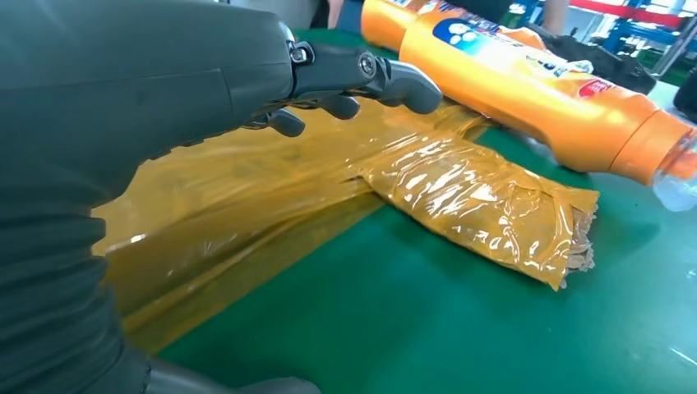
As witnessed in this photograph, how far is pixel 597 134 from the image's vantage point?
24.5 centimetres

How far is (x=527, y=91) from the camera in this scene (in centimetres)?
27.7

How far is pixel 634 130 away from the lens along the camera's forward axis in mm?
234

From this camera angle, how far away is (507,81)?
11.35 inches

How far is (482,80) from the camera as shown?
0.304m

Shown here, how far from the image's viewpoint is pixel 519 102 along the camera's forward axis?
11.12 inches

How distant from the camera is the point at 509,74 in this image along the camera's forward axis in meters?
0.288

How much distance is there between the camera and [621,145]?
0.785 feet

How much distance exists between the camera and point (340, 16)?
1.840 feet
